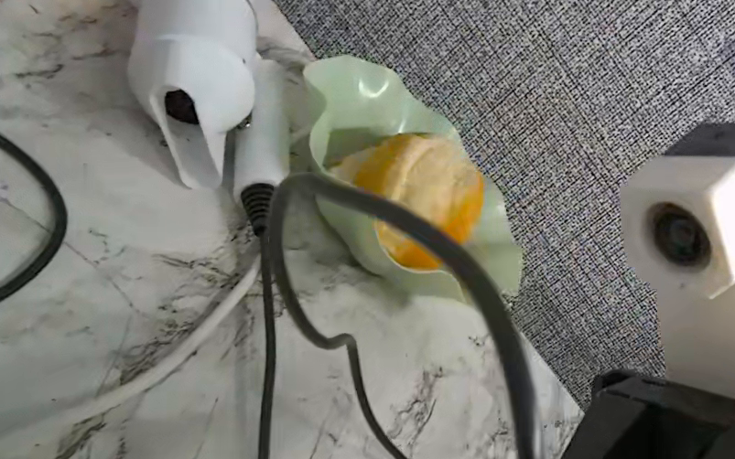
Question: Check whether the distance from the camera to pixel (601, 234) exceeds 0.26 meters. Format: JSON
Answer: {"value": true}

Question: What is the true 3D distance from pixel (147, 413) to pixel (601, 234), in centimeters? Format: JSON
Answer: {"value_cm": 46.1}

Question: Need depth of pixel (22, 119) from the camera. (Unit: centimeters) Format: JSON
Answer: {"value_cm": 36.8}

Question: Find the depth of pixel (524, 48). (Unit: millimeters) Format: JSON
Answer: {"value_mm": 610}

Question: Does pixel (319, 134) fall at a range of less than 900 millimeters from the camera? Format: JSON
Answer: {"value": true}

